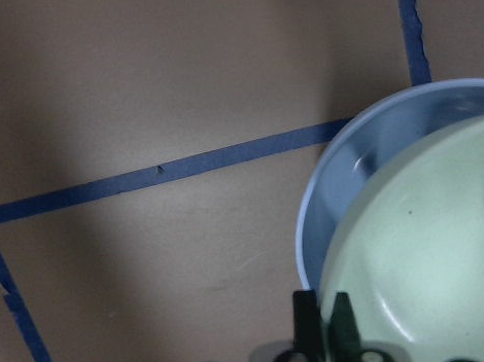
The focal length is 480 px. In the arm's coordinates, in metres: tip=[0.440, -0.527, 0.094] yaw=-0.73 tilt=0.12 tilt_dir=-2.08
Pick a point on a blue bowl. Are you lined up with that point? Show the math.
Blue bowl: at (337, 180)
Going straight down, the gripper lands at: (302, 215)
Error right in the picture ≈ 0.017 m
Error up in the picture ≈ 0.021 m
Picture right, in the arm's axes = (cos(yaw), sin(yaw)) = (cos(-0.73), sin(-0.73)) = (0.745, -0.667)
Picture up, in the arm's axes = (-sin(yaw), cos(yaw)) = (0.667, 0.745)
Move = error right × picture right + error up × picture up = 0.017 × (0.745, -0.667) + 0.021 × (0.667, 0.745) = (0.027, 0.004) m
Goal = tip + move = (0.440, -0.527) + (0.027, 0.004) = (0.467, -0.523) m
Distance to move = √(0.027² + 0.004²) = 0.027 m
Lined up (within 0.02 m)? 0.027 ≥ 0.02, so no
